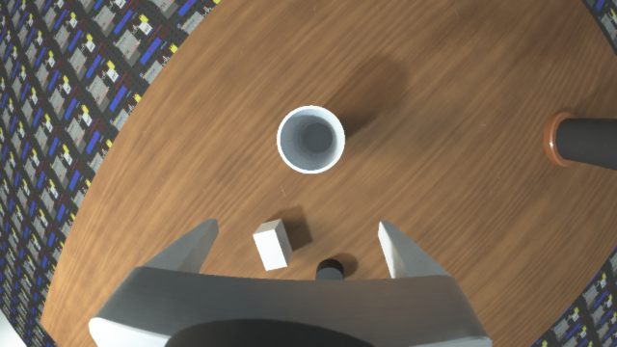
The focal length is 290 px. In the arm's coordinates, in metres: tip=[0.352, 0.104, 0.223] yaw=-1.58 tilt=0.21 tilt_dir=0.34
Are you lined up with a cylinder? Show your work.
Cylinder: pixel (330, 270)
Where the gripper would land: (319, 173)
Gap right in the image ≈ 0.017 m
Gap up in the image ≈ -0.132 m
Image right, in the arm's axes = (cos(yaw), sin(yaw)) = (cos(-1.58), sin(-1.58)) = (-0.009, -1.000)
Image up, in the arm's axes = (-sin(yaw), cos(yaw)) = (1.000, -0.009)
Move = gap right × image right + gap up × image up = 0.017 × (-0.009, -1.000) + (-0.132) × (1.000, -0.009) = (-0.132, -0.016) m
New position = tip + move = (0.352, 0.104) + (-0.132, -0.016) = (0.220, 0.088) m
Length of the move = √((-0.132)² + (-0.016)²) = 0.133 m
Lined up (within 0.02 m)? 0.133 ≥ 0.02, so no
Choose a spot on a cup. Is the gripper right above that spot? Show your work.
Cup: pixel (310, 139)
Where the gripper would land: (319, 173)
Gap right in the image ≈ -0.012 m
Gap up in the image ≈ 0.046 m
Image right, in the arm's axes = (cos(yaw), sin(yaw)) = (cos(-1.58), sin(-1.58)) = (-0.009, -1.000)
Image up, in the arm's axes = (-sin(yaw), cos(yaw)) = (1.000, -0.009)
Move = gap right × image right + gap up × image up = -0.012 × (-0.009, -1.000) + 0.046 × (1.000, -0.009) = (0.046, 0.012) m
New position = tip + move = (0.352, 0.104) + (0.046, 0.012) = (0.398, 0.116) m
Length of the move = √(0.046² + 0.012²) = 0.048 m
Lined up (within 0.02 m)? 0.048 ≥ 0.02, so no
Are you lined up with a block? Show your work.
Block: pixel (273, 245)
Where the gripper would land: (319, 173)
Gap right in the image ≈ -0.057 m
Gap up in the image ≈ -0.089 m
Image right, in the arm's axes = (cos(yaw), sin(yaw)) = (cos(-1.58), sin(-1.58)) = (-0.009, -1.000)
Image up, in the arm's axes = (-sin(yaw), cos(yaw)) = (1.000, -0.009)
Move = gap right × image right + gap up × image up = -0.057 × (-0.009, -1.000) + (-0.089) × (1.000, -0.009) = (-0.088, 0.058) m
New position = tip + move = (0.352, 0.104) + (-0.088, 0.058) = (0.264, 0.162) m
Length of the move = √((-0.088)² + 0.058²) = 0.105 m
Lined up (within 0.02 m)? 0.105 ≥ 0.02, so no
